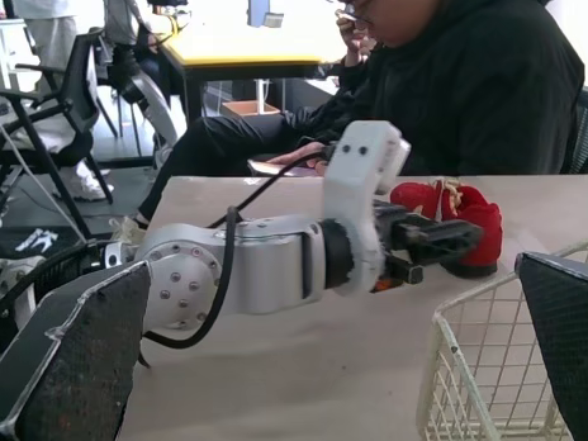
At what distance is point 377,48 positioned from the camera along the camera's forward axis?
922mm

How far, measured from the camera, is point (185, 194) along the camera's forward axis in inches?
24.03

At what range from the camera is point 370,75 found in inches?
38.14

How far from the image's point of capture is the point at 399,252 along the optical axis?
354mm

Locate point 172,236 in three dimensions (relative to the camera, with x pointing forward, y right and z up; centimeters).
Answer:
(30.3, -7.4, -1.0)

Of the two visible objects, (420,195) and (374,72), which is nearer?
(420,195)

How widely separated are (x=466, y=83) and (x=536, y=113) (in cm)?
11.1

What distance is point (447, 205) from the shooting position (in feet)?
1.468

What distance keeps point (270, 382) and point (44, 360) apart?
0.283 m

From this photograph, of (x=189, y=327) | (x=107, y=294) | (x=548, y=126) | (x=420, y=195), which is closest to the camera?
(x=107, y=294)

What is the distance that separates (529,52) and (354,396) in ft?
2.022

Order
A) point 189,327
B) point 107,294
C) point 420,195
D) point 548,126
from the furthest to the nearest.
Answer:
point 548,126 > point 420,195 > point 189,327 > point 107,294

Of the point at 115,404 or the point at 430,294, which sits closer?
the point at 115,404

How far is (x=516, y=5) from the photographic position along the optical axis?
755mm

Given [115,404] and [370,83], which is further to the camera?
[370,83]

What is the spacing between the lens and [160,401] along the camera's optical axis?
310 millimetres

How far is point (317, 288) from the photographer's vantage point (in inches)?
12.59

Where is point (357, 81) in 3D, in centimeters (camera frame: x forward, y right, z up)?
(129.4, 16.7, 36.2)

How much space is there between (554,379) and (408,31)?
833 mm

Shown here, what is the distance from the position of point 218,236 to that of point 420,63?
0.626 meters

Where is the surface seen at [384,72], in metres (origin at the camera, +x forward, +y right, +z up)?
(0.909, 0.166, 0.271)

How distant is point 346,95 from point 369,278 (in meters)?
0.945

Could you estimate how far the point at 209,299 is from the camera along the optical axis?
0.302m
